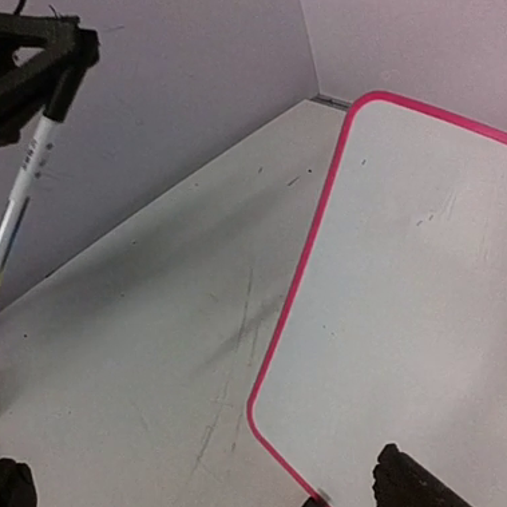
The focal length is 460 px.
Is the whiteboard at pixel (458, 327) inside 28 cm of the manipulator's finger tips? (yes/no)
yes
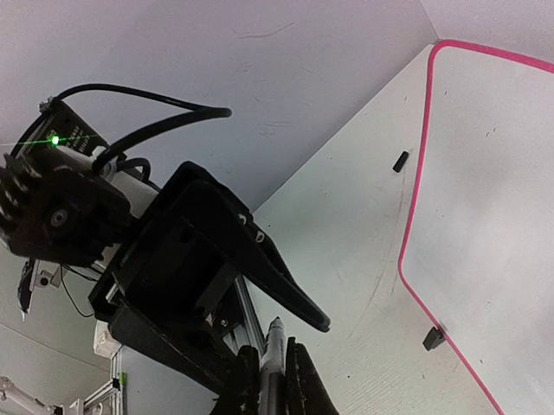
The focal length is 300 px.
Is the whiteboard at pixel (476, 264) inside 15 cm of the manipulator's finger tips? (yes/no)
no
